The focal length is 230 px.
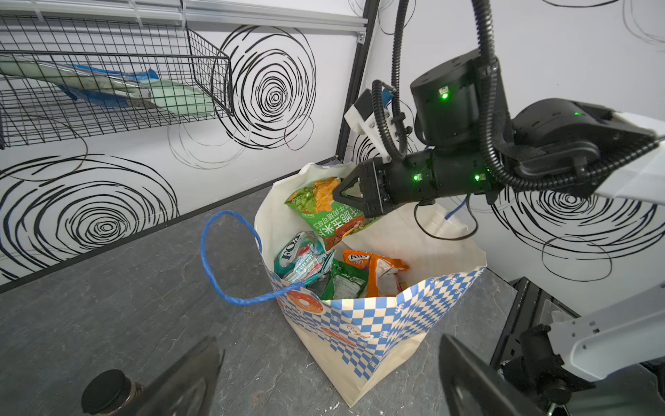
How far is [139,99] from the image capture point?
307 mm

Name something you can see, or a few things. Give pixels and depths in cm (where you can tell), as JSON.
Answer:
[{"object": "green snack packet", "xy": [316, 204], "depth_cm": 37.3}, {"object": "paper bag", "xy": [363, 325], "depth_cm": 24.2}, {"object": "orange packet", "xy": [381, 270], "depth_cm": 43.6}, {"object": "blue cord handle", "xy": [215, 263]}, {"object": "small dark-lidded jar", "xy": [106, 392], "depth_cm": 27.4}]

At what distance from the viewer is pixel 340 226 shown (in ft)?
1.211

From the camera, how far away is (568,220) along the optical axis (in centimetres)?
55.7

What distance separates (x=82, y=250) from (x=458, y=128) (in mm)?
758

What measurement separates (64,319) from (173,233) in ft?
0.736

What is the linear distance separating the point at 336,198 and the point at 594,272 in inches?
26.22

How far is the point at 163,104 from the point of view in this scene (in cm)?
32.6

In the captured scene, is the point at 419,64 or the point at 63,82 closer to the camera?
the point at 63,82

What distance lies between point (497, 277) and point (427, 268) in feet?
1.333

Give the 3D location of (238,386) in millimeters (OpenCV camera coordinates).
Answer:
(-157, 279, 382)

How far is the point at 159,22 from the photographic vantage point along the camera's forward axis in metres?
0.391

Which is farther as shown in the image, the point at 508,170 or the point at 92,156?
the point at 92,156

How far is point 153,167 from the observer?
0.541 metres

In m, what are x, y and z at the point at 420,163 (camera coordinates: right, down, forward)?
(0.098, -0.046, 0.262)

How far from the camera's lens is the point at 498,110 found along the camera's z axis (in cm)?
20.3

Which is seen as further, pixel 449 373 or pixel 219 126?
pixel 219 126

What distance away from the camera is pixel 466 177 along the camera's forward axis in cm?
23.6
